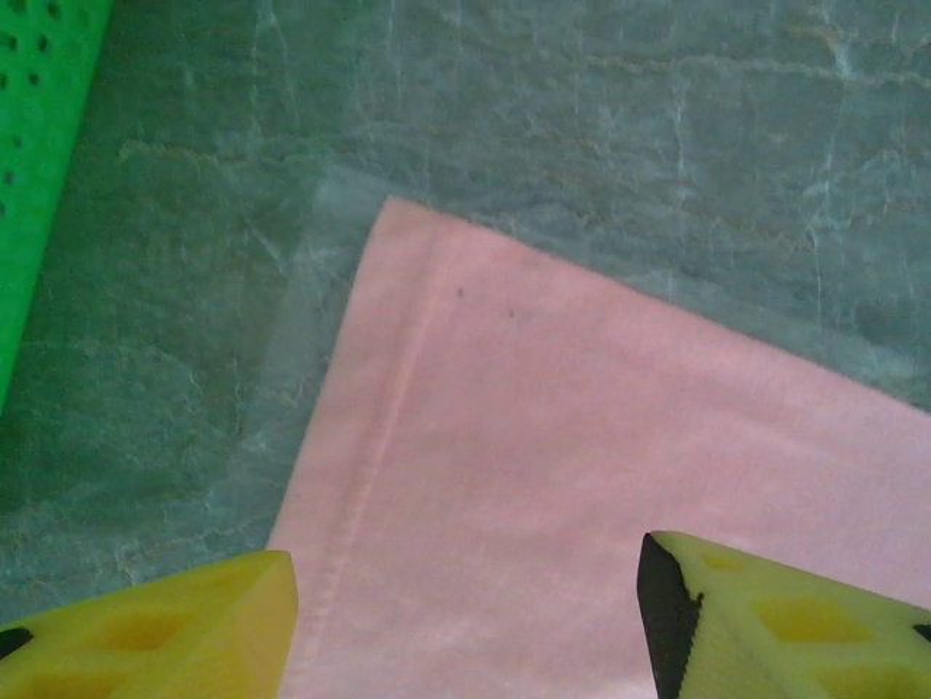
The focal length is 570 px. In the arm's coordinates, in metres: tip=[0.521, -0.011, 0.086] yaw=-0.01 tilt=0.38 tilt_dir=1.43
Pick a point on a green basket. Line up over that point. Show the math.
Green basket: pixel (50, 37)
Where the gripper would land: (456, 456)
Gap right in the image ≈ -0.089 m
Gap up in the image ≈ 0.104 m
Image right, in the arm's axes = (cos(yaw), sin(yaw)) = (cos(-0.01), sin(-0.01)) = (1.000, -0.010)
Image up, in the arm's axes = (-sin(yaw), cos(yaw)) = (0.010, 1.000)
Move = gap right × image right + gap up × image up = -0.089 × (1.000, -0.010) + 0.104 × (0.010, 1.000) = (-0.088, 0.105) m
New position = tip + move = (0.521, -0.011) + (-0.088, 0.105) = (0.433, 0.094) m
Length of the move = √((-0.088)² + 0.105²) = 0.137 m
Lined up already (within 0.02 m)? 0.137 ≥ 0.02, so no
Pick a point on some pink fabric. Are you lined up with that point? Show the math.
Pink fabric: pixel (521, 414)
Where the gripper would land: (456, 456)
Gap right in the image ≈ 0.019 m
Gap up in the image ≈ 0.011 m
Image right, in the arm's axes = (cos(yaw), sin(yaw)) = (cos(-0.01), sin(-0.01)) = (1.000, -0.010)
Image up, in the arm's axes = (-sin(yaw), cos(yaw)) = (0.010, 1.000)
Move = gap right × image right + gap up × image up = 0.019 × (1.000, -0.010) + 0.011 × (0.010, 1.000) = (0.019, 0.011) m
New position = tip + move = (0.521, -0.011) + (0.019, 0.011) = (0.540, 0.000) m
Length of the move = √(0.019² + 0.011²) = 0.022 m
Lined up (within 0.02 m)? 0.022 ≥ 0.02, so no
